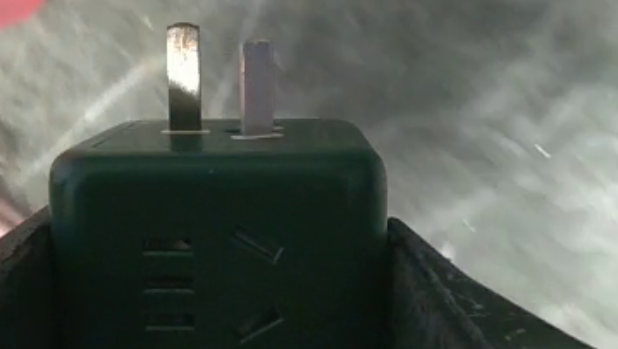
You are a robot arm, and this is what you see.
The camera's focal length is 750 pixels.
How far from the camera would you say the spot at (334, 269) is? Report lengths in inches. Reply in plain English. From the viewpoint of this photo, the spot at (334, 269) is 4.7 inches away.
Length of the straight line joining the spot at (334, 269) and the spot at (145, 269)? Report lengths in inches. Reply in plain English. The distance separating the spot at (334, 269) and the spot at (145, 269) is roughly 1.2 inches.
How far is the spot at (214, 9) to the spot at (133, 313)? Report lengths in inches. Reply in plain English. Between the spot at (214, 9) and the spot at (133, 313), the distance is 4.6 inches.
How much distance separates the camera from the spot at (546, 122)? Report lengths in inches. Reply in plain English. From the look of it, the spot at (546, 122) is 7.1 inches from the camera.
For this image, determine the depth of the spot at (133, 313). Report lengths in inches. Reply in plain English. From where the picture was taken, the spot at (133, 313) is about 4.7 inches away.
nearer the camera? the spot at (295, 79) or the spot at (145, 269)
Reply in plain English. Between the spot at (295, 79) and the spot at (145, 269), the one that comes first in depth is the spot at (145, 269).
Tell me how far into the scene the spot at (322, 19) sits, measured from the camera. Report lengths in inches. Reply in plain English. The spot at (322, 19) lies at roughly 7.8 inches from the camera.
